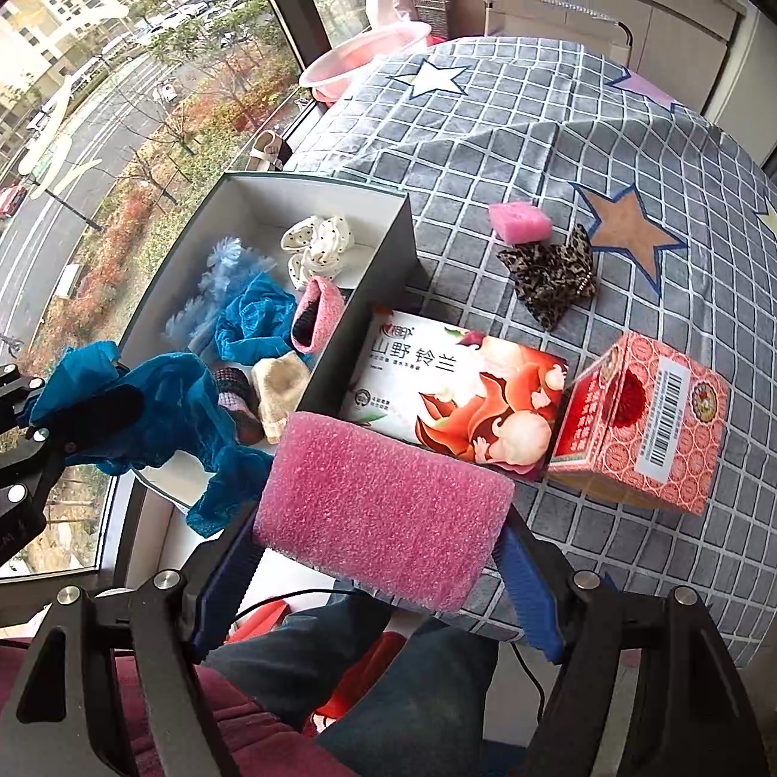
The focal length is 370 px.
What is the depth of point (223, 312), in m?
0.324
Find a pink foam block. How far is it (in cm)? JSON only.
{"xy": [382, 502], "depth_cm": 9.8}
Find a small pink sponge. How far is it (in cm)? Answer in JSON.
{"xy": [520, 223], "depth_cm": 27.3}
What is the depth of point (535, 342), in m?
0.307
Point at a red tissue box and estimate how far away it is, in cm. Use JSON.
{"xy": [648, 419], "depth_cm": 14.4}
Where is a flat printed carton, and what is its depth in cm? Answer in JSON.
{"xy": [457, 389], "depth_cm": 24.8}
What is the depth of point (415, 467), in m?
0.099
